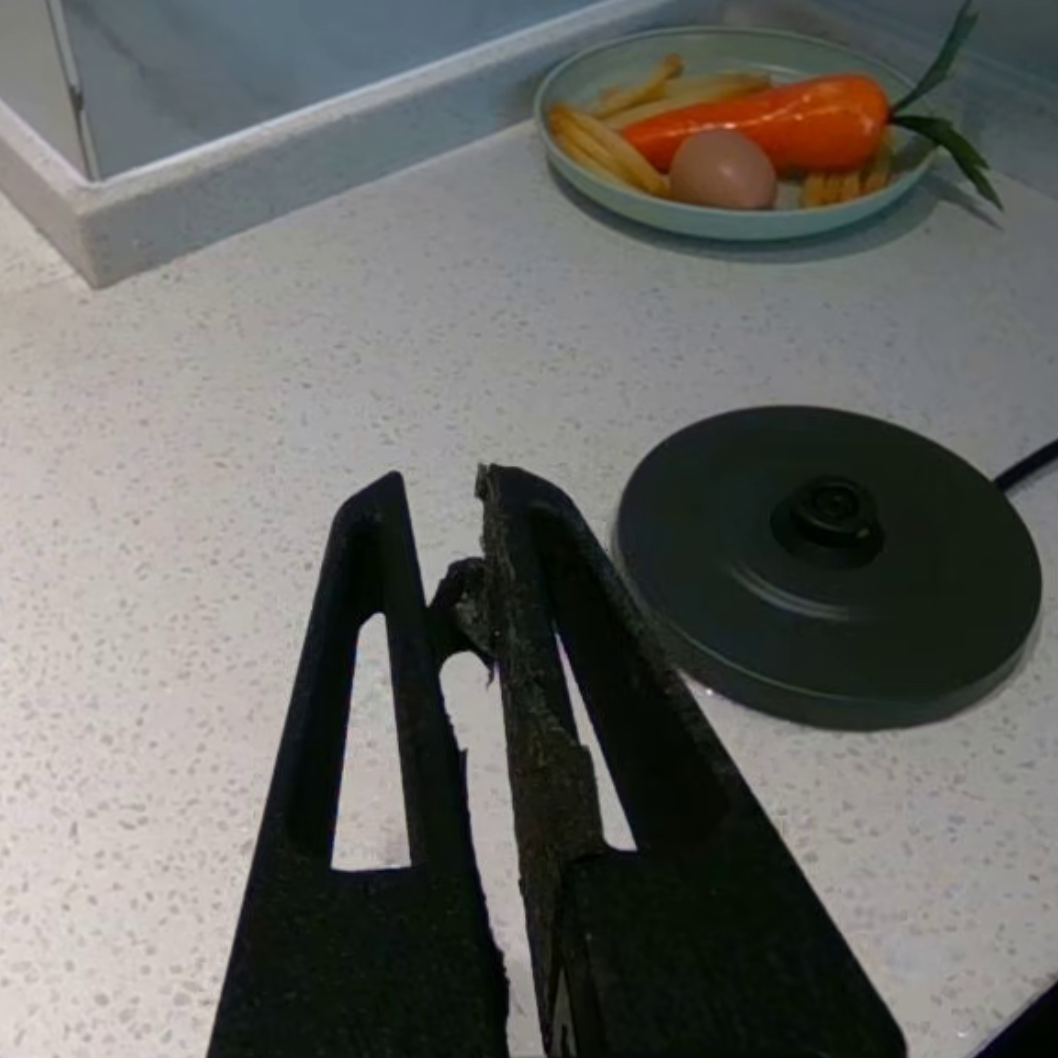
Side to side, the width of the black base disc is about 13.3 cm.
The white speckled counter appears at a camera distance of 45.3 cm.
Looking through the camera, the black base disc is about 37.5 cm away.
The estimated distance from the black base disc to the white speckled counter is 27.5 cm.
